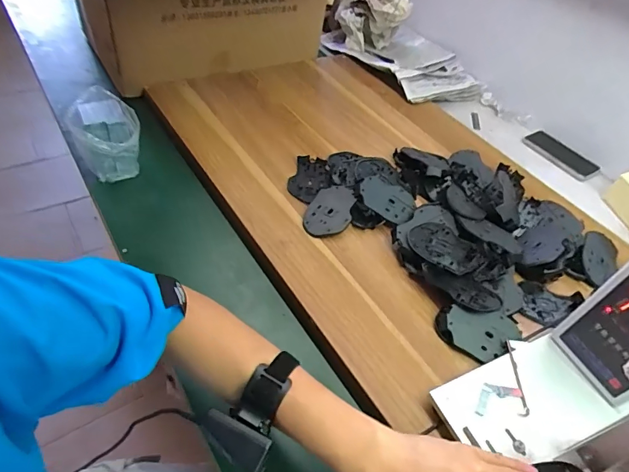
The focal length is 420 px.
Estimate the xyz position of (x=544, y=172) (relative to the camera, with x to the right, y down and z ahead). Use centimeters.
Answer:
(52.7, -14.6, 96.5)

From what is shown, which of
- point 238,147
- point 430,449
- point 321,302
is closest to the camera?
point 430,449

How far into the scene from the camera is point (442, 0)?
117.1 cm

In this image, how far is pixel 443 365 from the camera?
1.802 feet

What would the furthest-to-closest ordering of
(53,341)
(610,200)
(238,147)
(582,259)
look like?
(610,200) > (238,147) > (582,259) > (53,341)

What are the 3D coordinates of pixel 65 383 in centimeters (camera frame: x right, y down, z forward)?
(-20.6, 12.2, 34.7)

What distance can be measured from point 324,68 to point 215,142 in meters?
0.40

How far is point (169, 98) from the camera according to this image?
0.94 metres

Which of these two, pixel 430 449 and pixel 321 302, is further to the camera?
pixel 321 302

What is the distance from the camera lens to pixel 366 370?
0.53m

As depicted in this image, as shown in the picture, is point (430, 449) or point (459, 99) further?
point (459, 99)

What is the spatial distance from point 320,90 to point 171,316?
29.82 inches

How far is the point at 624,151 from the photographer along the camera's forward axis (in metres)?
1.09

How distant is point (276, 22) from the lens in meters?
0.92

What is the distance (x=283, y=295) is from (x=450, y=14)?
1.02 metres

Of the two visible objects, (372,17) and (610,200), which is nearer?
(610,200)

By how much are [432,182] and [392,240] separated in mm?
172

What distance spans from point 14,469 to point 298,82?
2.921 ft

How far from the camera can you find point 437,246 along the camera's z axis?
2.103 ft

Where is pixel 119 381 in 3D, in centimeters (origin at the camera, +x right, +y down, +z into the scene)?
(-17.2, 12.9, 37.2)

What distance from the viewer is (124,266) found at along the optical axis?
1.309 ft

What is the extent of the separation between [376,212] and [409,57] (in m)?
0.61

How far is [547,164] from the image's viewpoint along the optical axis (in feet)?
3.21
